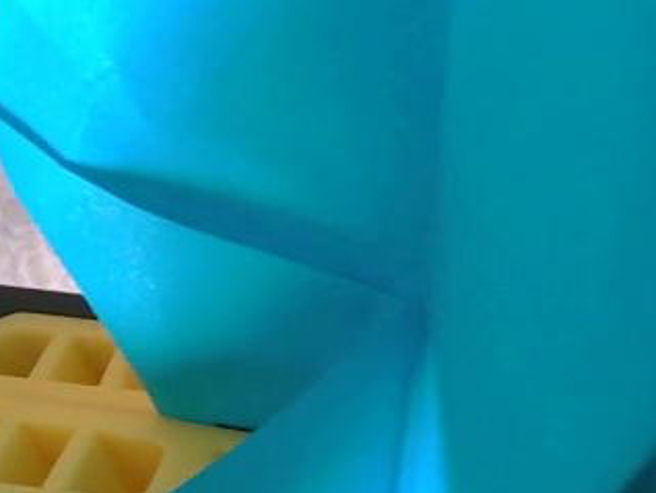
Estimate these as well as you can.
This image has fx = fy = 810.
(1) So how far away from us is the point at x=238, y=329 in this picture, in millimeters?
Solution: 101 mm.
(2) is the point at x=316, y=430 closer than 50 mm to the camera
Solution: No.
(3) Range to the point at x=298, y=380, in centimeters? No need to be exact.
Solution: 10 cm.
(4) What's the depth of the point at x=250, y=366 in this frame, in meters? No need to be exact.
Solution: 0.10 m.
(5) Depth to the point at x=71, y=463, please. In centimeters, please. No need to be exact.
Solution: 11 cm.
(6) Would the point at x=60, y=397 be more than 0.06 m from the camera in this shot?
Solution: Yes.
